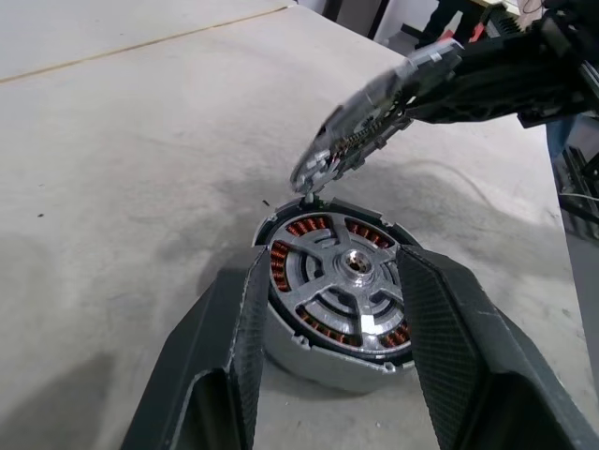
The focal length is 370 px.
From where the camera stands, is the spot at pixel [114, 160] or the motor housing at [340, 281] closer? motor housing at [340, 281]
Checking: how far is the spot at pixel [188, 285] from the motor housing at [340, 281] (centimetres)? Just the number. 6.4
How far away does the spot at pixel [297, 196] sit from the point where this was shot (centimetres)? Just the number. 21.6
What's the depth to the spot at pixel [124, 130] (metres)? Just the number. 0.214
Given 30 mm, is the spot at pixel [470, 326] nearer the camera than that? Nope.
